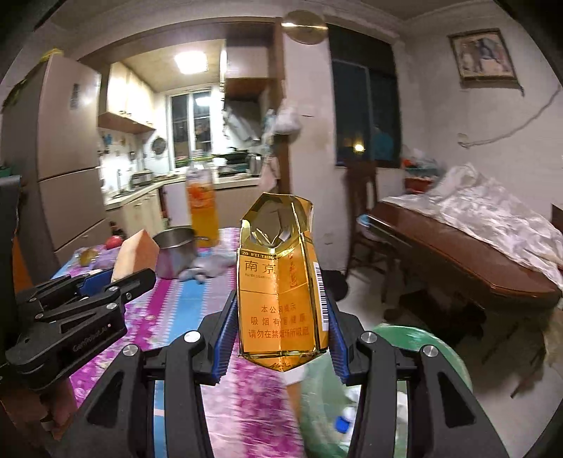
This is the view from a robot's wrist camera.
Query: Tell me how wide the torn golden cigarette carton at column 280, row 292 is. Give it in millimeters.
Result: 44 millimeters
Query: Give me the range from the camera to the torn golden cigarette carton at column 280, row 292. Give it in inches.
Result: 4.4 inches
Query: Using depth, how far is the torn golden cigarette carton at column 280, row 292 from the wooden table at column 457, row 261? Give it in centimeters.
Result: 58.7 centimeters
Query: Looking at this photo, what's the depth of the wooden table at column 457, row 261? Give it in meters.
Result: 0.443 meters
